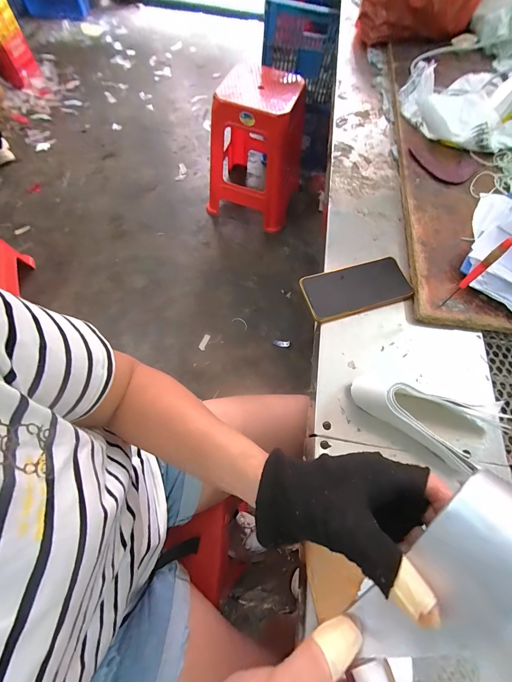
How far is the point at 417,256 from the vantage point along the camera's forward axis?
1.454 ft

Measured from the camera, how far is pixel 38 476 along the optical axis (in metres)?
0.160

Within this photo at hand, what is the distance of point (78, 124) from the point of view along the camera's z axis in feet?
5.718

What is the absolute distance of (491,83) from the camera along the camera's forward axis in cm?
61.9

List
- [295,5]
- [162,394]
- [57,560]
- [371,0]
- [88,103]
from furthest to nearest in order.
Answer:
[88,103]
[295,5]
[371,0]
[162,394]
[57,560]

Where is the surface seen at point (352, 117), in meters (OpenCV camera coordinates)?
(0.208, -0.482, 0.605)

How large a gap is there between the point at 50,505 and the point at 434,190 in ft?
2.183

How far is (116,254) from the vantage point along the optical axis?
1.365 m

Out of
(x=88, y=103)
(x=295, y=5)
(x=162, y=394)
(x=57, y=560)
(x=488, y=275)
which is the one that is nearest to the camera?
(x=57, y=560)

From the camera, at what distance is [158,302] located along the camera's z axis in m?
1.200

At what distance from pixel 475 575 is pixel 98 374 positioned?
0.267 m

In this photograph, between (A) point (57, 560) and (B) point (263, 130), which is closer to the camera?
(A) point (57, 560)

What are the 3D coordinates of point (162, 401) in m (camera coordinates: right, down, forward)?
(-0.089, 0.058, 0.267)

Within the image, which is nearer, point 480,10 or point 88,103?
point 480,10

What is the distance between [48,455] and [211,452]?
4.45 inches

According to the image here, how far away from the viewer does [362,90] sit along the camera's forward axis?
25.70 inches

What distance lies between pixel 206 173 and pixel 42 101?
1.173m

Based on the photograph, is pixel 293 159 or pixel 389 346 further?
pixel 293 159

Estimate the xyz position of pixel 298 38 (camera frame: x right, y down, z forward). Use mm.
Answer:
(165, -1181, 1094)

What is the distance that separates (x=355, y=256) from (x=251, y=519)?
2.144 feet

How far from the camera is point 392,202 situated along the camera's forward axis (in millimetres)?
507

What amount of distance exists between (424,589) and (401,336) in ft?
1.036

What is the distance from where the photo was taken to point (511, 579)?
0.122 m
